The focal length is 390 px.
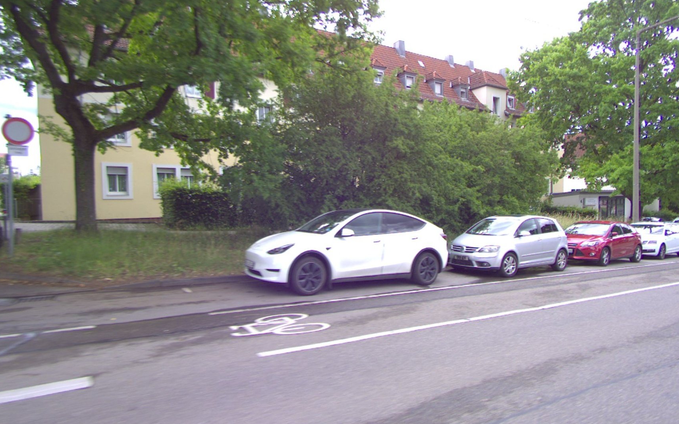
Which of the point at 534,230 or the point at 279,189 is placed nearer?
the point at 534,230

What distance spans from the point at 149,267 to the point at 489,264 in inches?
319

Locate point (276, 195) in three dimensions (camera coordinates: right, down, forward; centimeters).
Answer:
(-195, -49, 1205)

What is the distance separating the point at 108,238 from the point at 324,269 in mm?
7084

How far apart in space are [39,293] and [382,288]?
627 cm

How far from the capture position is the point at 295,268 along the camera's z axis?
23.4ft

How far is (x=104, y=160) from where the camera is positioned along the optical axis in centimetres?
2074

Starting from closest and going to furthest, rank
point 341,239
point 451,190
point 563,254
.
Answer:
point 341,239 < point 563,254 < point 451,190

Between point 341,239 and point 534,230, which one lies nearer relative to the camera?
point 341,239

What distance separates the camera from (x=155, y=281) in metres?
7.65

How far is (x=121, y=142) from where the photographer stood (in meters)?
21.2

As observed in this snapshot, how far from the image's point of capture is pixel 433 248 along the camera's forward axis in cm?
879

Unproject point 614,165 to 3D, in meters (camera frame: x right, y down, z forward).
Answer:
(16.79, -2.70, 24.40)

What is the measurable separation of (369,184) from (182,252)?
607cm

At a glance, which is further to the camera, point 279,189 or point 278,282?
point 279,189

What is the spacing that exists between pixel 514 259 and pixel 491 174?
6012mm

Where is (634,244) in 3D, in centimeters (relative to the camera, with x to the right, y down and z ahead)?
(1097, 117, 1482)

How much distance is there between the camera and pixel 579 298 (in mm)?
7474

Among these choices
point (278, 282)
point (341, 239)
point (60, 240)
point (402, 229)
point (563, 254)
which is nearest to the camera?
point (278, 282)

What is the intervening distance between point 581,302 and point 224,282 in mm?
6869

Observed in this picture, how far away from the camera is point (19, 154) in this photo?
8458mm

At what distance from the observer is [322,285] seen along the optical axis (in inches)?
310

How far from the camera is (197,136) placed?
1437 centimetres
